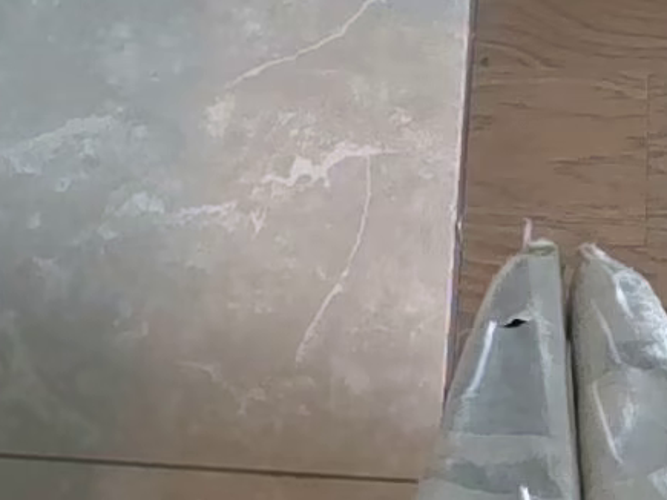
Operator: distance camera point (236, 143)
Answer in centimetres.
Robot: About 74.8 cm.
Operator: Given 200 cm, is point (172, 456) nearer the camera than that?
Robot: Yes.
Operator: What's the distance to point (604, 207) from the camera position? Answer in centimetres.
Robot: About 69.4 cm.
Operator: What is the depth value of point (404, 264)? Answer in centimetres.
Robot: About 70.3 cm.
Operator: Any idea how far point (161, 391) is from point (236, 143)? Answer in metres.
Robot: About 0.188 m.
